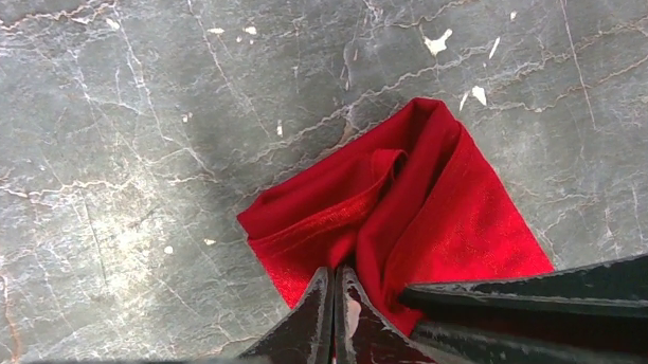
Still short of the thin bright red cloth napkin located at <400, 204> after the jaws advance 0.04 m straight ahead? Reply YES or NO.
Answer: NO
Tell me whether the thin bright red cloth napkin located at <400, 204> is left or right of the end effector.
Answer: right
